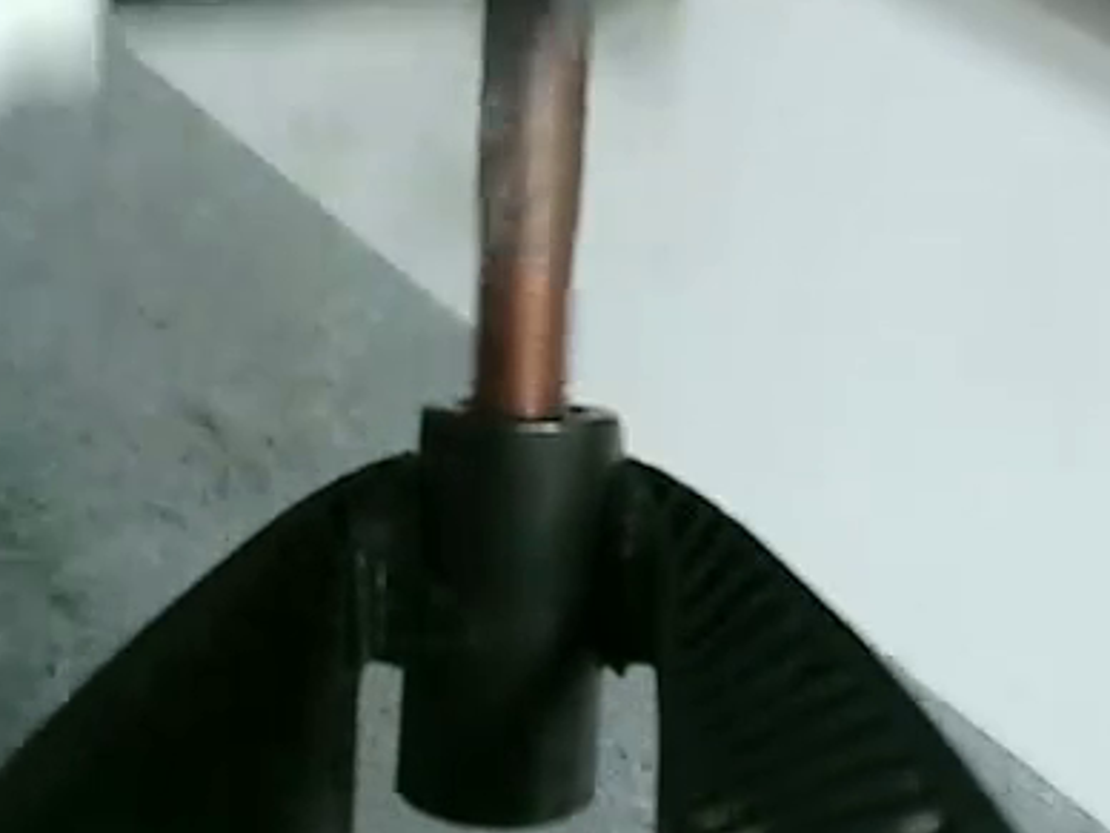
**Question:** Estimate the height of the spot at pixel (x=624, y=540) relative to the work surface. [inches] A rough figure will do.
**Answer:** 6 in

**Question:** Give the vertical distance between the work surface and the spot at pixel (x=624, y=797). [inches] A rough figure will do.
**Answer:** 0 in

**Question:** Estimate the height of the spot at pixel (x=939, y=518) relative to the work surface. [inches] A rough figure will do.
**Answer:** 2 in

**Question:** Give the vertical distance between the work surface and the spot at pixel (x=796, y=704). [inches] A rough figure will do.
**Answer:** 6 in

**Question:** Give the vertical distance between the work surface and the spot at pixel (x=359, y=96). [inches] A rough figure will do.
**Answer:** 2 in

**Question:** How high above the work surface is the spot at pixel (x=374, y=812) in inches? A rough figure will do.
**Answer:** 0 in

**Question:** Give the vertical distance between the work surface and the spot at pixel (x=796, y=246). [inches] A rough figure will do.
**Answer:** 4 in

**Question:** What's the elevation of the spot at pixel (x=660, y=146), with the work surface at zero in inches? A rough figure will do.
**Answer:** 4 in

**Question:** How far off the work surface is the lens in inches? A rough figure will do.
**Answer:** 8 in

